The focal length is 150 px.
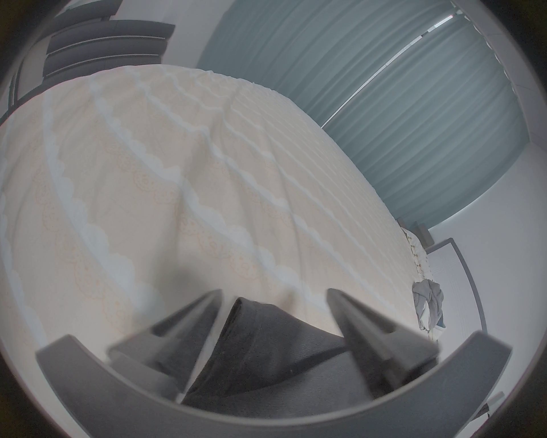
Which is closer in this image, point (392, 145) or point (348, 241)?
point (348, 241)

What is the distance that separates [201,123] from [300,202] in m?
0.180

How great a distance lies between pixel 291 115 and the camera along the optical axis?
52.9 cm

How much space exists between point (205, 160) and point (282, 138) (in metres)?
0.224

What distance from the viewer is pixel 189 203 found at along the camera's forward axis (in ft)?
0.367

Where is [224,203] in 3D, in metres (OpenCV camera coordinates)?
(-0.045, -0.015, 0.133)

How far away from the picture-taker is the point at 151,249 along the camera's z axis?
3.07 inches

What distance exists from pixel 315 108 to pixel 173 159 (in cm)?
144.2

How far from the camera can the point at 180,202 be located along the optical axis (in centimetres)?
10.5

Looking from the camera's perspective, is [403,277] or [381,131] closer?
[403,277]

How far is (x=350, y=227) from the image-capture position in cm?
28.5

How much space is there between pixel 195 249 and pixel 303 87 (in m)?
1.547

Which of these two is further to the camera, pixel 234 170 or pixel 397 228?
pixel 397 228

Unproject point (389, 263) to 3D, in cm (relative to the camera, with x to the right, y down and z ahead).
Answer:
(34.0, 12.9, 35.5)

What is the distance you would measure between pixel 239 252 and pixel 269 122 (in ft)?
1.109

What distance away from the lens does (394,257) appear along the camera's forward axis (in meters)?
0.431

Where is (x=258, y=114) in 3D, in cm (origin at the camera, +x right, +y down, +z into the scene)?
(-3.7, -25.8, 31.6)

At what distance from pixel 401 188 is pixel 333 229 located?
1578mm

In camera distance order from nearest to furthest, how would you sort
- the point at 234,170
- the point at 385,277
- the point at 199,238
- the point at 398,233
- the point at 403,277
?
the point at 199,238 < the point at 234,170 < the point at 385,277 < the point at 403,277 < the point at 398,233

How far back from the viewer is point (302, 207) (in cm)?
21.0

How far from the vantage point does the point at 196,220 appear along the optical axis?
0.109 meters

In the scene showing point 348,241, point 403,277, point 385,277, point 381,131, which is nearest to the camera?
point 348,241

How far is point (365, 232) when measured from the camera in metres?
0.336
